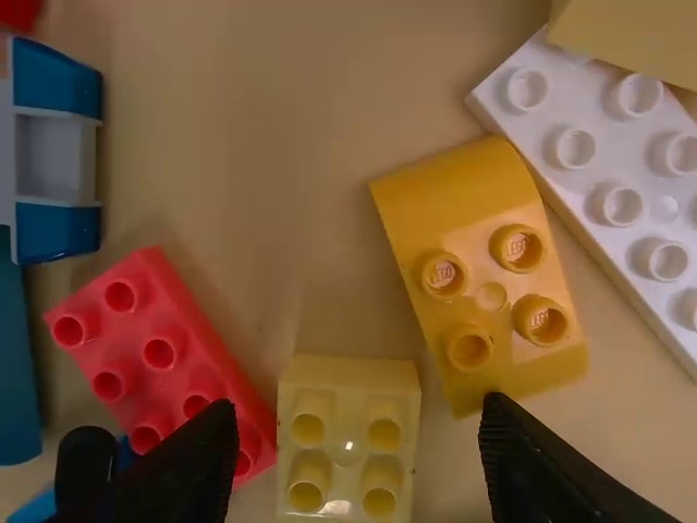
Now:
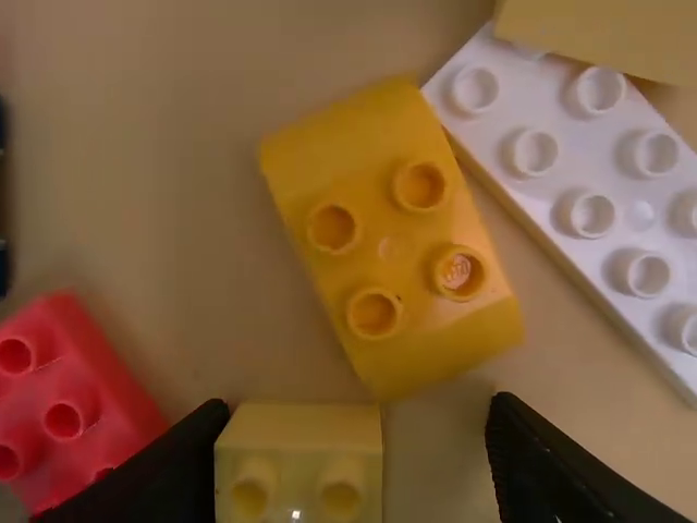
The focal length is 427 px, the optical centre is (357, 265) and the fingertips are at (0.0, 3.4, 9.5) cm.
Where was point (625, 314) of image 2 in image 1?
[644, 295]
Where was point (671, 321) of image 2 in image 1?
[685, 304]
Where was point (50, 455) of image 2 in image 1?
[147, 384]
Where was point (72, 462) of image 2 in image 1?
[165, 390]
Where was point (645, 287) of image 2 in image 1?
[664, 272]
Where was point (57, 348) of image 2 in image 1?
[153, 293]
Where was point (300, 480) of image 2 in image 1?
[352, 415]
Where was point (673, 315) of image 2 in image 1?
[688, 299]
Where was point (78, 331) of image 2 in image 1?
[170, 280]
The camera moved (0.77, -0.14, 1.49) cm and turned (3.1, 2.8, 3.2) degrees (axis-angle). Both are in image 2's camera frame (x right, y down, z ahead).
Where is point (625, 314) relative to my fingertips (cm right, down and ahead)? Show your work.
In image 1: (644, 295)
Lens distortion: small
Without the rotation = (644, 295) rotated by (-3.1, -2.8, -3.2) degrees = (618, 302)
Parallax in y = 302 − 314 = -12 px
Pixels from centre = 302 − 265 = 37 px
Depth = (focal length × move down − pixels from centre × move ahead) / parallax = (427 × (-0.14) − 37 × 1.49) / (-12) = (-59.78 − 55.13) / (-12) = -114.91 / (-12) = 9.6 cm
Right of the camera = (x − centre x) × depth / focal length = (625 − 357) × 9.6 / 427 = 6.0 cm
Down from the camera = (y − centre y) × depth / focal length = (314 − 265) × 9.6 / 427 = 1.1 cm
From the fingertips = (right, down, depth) − fingertips = (6.0, 1.1, 9.6) − (0.0, 3.4, 9.5) = (6.0, -2.3, 0.1) cm
Would closing now pinch that exact spot? no
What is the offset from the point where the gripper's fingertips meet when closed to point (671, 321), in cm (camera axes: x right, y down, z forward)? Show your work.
In image 1: (685, 304)
Lens distortion: small
Without the rotation = (685, 304) rotated by (-3.1, -2.8, -3.2) degrees = (657, 308)
Parallax in x = 657 − 671 = -14 px
Pixels from centre = 657 − 357 = 300 px
Depth = (focal length × move right − pixels from centre × move ahead) / parallax = (427 × 0.77 − 300 × 1.49) / (-14) = (328.79 − 447) / (-14) = -118.21 / (-14) = 8.4 cm
Right of the camera = (x − centre x) × depth / focal length = (671 − 357) × 8.4 / 427 = 6.2 cm
Down from the camera = (y − centre y) × depth / focal length = (321 − 265) × 8.4 / 427 = 1.1 cm
From the fingertips = (right, down, depth) − fingertips = (6.2, 1.1, 8.4) − (0.0, 3.4, 9.5) = (6.2, -2.3, -1.1) cm
Would closing now pinch that exact spot? no
